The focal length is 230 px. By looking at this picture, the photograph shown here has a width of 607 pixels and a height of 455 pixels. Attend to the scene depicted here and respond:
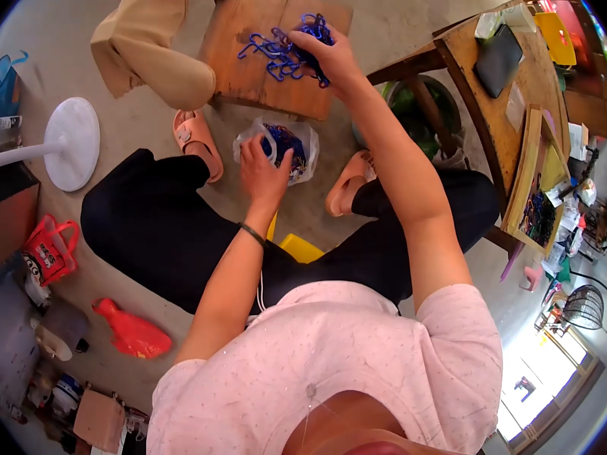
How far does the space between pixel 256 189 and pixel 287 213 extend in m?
0.395

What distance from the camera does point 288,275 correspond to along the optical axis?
597 mm

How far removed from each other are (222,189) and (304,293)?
51.3cm

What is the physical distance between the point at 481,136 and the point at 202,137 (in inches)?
27.74

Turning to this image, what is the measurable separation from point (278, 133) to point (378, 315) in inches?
23.28

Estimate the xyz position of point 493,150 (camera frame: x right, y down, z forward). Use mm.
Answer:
(358, -143, 312)

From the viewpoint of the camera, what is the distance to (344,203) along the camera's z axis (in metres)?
0.701

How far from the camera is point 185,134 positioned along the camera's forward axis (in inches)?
22.39

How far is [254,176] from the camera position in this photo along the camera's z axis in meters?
0.410

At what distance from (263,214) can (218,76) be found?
0.291m

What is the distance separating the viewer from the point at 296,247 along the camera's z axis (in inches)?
21.95

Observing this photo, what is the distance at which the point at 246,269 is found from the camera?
0.349m

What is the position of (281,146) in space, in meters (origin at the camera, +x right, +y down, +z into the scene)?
(-0.064, -0.242, 0.669)

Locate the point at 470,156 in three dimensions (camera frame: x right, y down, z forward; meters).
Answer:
(0.819, -0.340, 0.887)

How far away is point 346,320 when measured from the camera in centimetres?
21.9

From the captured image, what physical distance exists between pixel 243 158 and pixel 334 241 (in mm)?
503

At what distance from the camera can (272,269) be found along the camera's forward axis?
23.50 inches

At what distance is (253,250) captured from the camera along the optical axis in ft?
1.207
